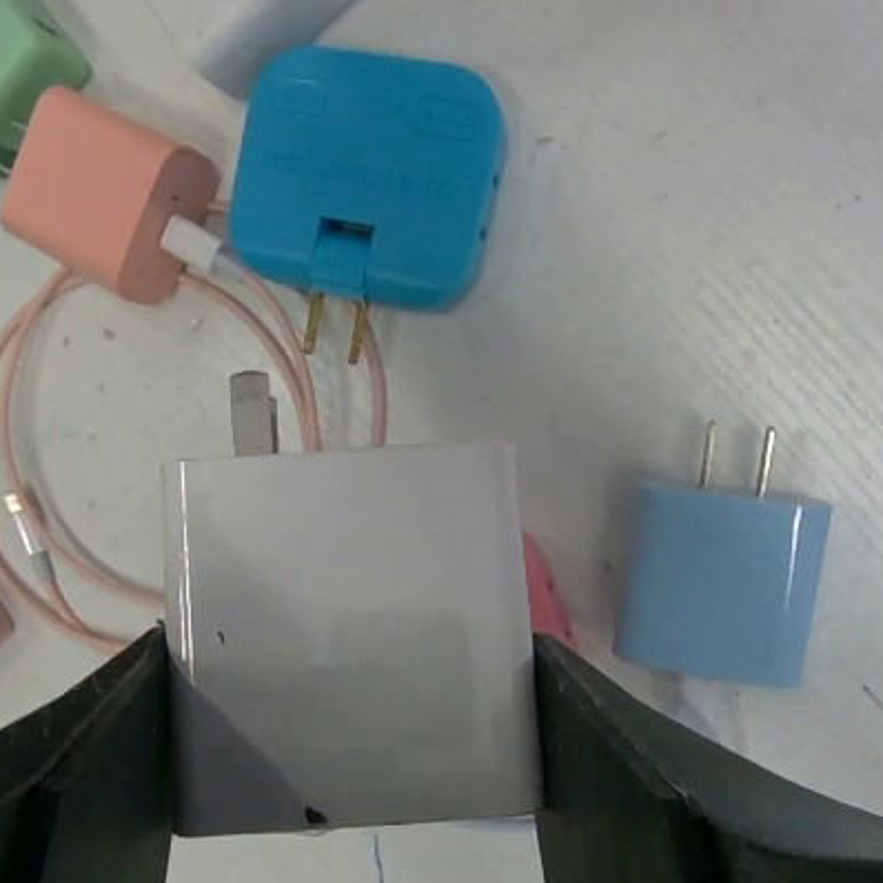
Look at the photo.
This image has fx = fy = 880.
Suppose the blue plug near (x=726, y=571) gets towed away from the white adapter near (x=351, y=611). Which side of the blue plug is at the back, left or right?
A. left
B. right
A
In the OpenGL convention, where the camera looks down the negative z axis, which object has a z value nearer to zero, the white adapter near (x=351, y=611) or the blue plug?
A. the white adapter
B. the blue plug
A
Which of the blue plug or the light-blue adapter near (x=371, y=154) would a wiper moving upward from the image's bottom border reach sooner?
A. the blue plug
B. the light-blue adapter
A
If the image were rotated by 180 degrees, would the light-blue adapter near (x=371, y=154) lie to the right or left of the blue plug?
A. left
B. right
B
